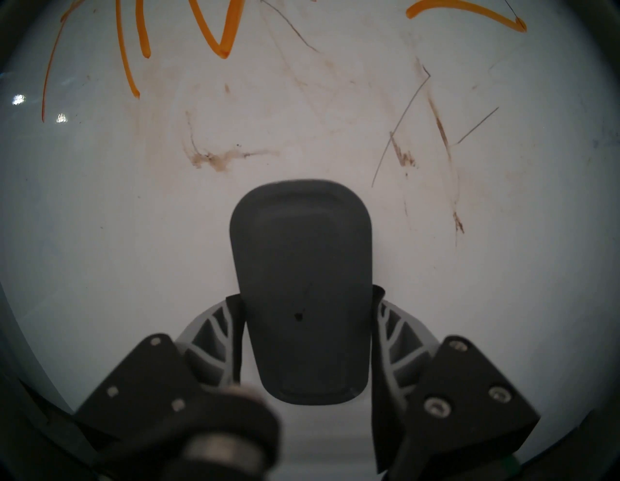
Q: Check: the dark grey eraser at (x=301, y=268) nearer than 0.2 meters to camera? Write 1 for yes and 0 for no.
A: 1
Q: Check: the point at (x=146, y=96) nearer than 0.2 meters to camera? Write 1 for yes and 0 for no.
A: 1
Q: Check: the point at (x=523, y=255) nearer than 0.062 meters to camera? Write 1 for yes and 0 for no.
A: 0
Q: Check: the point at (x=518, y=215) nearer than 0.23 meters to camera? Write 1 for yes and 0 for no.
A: 1
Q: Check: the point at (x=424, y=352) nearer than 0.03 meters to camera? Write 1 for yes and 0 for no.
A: 0
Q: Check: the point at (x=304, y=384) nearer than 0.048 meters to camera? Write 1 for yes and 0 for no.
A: 0
